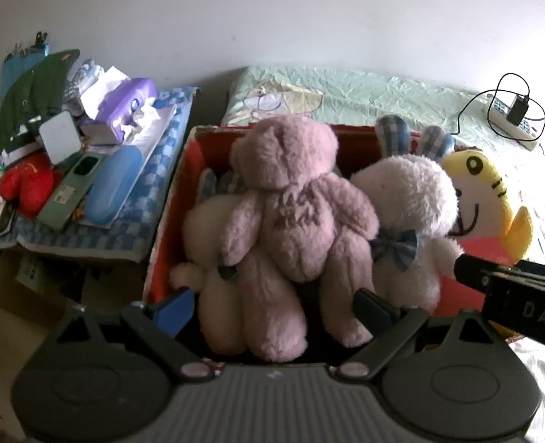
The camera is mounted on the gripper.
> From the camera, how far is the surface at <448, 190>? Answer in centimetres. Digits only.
15.0
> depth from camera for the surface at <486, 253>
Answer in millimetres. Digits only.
155
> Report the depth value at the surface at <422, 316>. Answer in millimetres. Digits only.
83
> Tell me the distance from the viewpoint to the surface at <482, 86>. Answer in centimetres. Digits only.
49.5
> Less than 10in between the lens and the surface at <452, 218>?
yes
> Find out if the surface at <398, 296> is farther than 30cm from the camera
no
